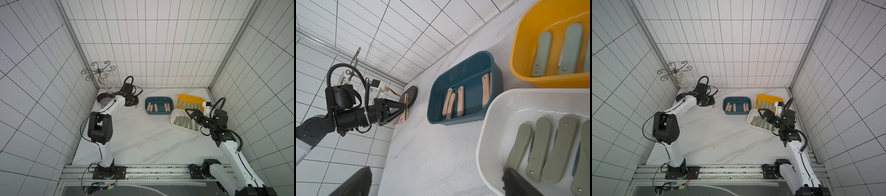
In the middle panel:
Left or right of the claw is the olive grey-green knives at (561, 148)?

I'm going with right.

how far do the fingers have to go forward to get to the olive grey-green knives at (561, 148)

Approx. 9.0cm.

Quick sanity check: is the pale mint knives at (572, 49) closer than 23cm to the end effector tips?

nope

